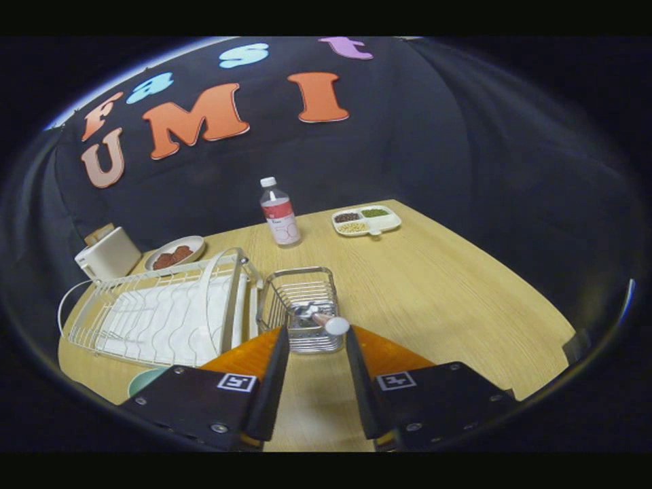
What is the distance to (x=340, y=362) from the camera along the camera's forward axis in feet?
0.764

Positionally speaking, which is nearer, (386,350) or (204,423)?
(204,423)

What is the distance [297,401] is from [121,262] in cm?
65.9

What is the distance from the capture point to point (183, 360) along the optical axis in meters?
0.234

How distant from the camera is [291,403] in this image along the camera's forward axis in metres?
0.192

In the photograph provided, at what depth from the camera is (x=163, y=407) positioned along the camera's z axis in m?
0.041

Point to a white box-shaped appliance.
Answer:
[109,255]

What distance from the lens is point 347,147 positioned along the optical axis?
657 millimetres

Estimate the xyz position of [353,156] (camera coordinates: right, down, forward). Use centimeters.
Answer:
(9.6, -29.4, 67.6)

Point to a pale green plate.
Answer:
(142,380)

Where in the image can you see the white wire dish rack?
(155,315)

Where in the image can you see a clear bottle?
(280, 214)

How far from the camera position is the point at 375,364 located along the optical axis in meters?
0.092

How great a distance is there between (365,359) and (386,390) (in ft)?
0.101

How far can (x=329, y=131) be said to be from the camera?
24.47 inches

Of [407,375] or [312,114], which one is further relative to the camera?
[312,114]

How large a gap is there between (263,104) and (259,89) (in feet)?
0.185

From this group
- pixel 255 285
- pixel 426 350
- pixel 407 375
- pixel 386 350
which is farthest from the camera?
pixel 255 285

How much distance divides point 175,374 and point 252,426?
0.141 feet

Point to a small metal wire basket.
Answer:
[298,289]

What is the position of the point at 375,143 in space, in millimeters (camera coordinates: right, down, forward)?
(174, -346, 668)

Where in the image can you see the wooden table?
(447,293)

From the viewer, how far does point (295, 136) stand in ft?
1.994
